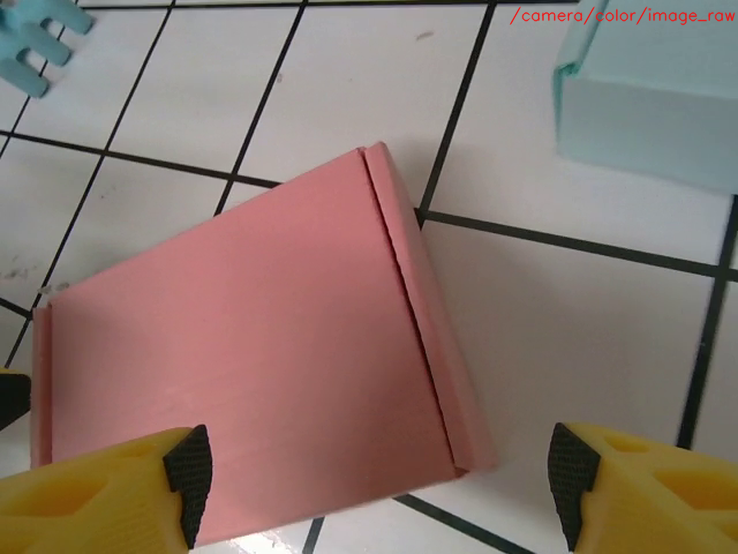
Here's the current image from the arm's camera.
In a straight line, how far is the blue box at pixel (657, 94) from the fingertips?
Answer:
about 116mm
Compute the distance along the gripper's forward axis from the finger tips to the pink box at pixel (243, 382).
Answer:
about 43mm
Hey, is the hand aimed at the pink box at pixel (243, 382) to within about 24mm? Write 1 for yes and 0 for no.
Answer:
0
